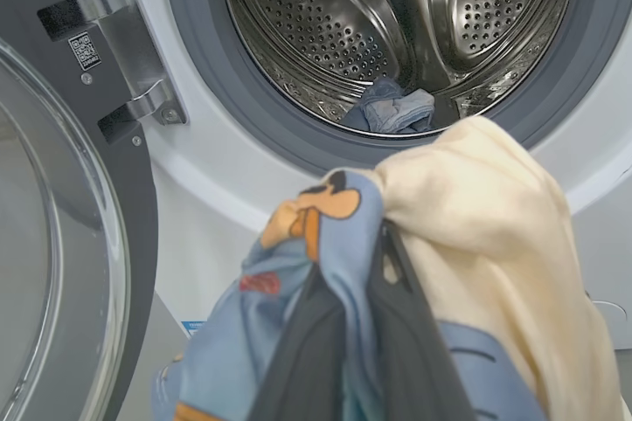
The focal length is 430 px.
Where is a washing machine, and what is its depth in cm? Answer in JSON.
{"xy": [116, 17], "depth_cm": 27.5}
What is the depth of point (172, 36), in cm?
29.9
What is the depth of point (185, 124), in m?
0.34
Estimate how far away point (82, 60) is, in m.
0.25
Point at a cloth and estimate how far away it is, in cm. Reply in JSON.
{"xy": [388, 113], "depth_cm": 48.7}
